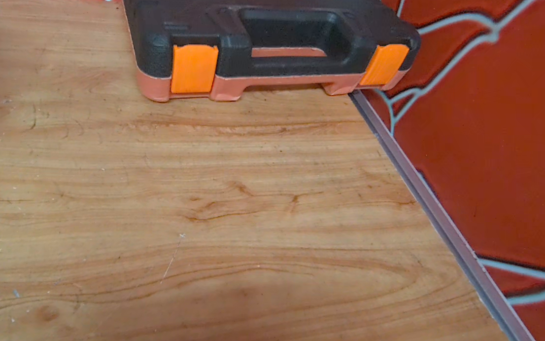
Which is the closer of the two, the point at 53,110 or the point at 106,313?

point at 106,313

Answer this for the image: the point at 309,80 closer to the camera than the point at 381,102? True or false?

True

Checking: how far is the point at 536,127 from my camera right now? Answer in millimetres. Leave out the unit.

291

